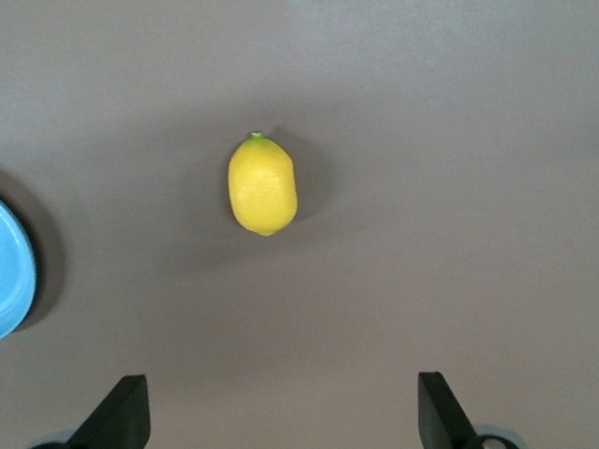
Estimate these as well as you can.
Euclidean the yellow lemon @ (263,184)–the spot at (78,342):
29.4cm
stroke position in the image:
not in frame
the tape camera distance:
tape not visible
